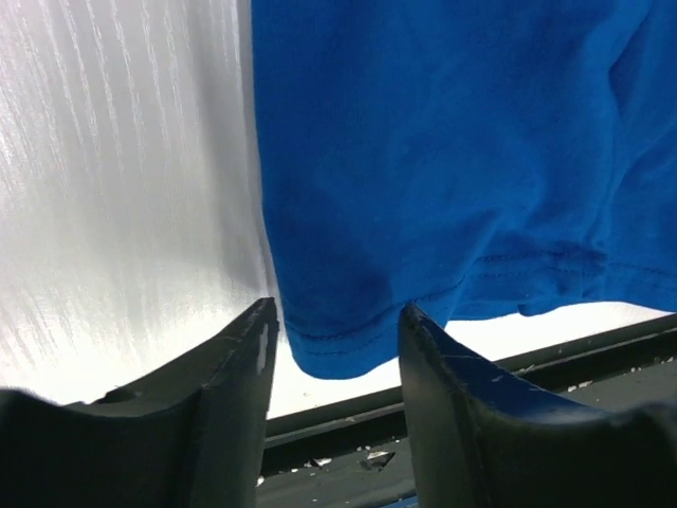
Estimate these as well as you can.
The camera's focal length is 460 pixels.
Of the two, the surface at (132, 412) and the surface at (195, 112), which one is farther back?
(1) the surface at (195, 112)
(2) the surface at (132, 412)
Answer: (1)
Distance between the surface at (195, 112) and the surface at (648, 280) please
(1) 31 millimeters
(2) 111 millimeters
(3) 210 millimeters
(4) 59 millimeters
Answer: (3)
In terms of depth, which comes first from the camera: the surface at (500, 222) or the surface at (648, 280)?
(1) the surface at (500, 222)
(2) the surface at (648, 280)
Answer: (1)
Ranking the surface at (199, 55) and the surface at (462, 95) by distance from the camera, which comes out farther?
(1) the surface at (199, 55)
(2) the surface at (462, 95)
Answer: (2)
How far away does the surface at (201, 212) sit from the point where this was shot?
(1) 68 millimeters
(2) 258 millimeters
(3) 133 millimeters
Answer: (3)
